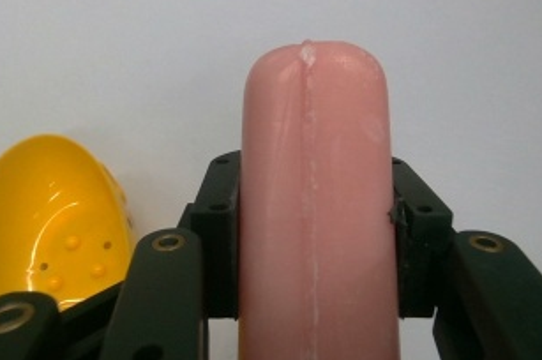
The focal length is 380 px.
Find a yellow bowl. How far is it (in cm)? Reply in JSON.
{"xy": [45, 240], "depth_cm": 19.2}
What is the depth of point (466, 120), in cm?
26.5
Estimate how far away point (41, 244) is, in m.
0.191
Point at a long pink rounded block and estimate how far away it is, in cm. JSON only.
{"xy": [318, 285], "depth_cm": 7.4}
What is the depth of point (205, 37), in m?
0.281
